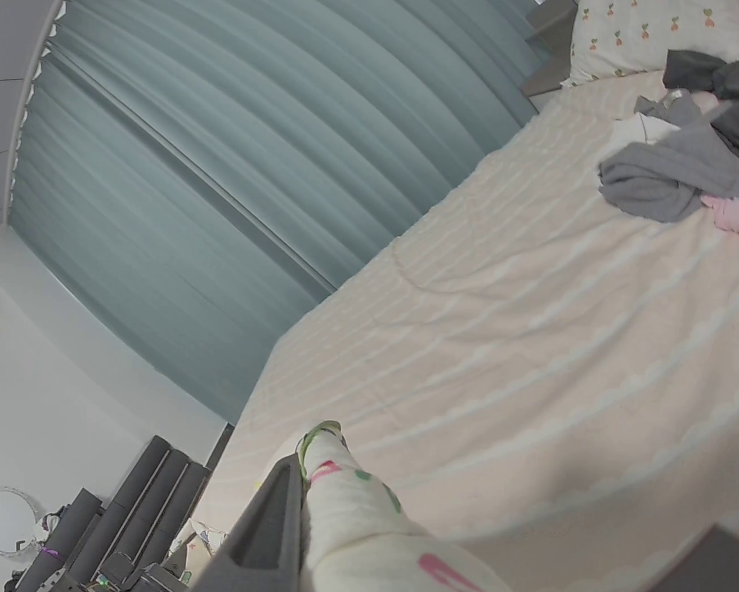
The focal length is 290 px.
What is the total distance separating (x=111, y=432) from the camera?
1.585m

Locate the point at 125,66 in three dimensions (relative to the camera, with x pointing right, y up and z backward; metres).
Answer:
(-1.191, 1.257, -0.933)

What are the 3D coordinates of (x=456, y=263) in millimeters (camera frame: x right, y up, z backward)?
(195, 71, -654)

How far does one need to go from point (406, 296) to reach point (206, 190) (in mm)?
1197

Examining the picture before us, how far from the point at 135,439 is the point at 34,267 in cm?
174.6

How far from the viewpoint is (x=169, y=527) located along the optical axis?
131.6 centimetres

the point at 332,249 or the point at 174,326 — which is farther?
the point at 174,326

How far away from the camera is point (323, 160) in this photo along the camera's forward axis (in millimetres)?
1239

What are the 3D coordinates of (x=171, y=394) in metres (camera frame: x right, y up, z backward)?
(-1.588, -0.818, -1.937)

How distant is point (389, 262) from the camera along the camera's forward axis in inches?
38.95

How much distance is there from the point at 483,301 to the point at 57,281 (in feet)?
9.699

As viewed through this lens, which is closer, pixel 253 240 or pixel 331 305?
pixel 331 305

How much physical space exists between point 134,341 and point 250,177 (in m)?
1.695

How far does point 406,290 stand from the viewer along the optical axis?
0.744 meters

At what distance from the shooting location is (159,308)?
165.5cm

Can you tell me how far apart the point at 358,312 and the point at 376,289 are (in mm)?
94

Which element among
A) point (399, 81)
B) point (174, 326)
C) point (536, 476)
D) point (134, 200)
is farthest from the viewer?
point (174, 326)

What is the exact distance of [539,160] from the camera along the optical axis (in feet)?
2.181

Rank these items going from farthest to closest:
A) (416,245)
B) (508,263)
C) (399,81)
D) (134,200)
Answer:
(134,200)
(399,81)
(416,245)
(508,263)

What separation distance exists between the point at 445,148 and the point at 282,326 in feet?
4.178

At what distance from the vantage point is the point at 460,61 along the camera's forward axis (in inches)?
40.95

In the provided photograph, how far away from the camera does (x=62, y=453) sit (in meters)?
1.185
